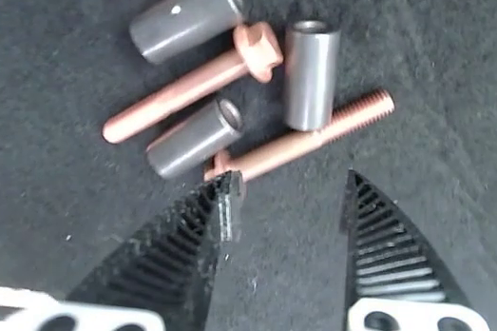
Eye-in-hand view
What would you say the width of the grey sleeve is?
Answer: It measures about 1.9 cm.
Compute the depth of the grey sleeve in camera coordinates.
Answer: I'd say 15.3 cm.
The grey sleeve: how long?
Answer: close to 4.0 cm
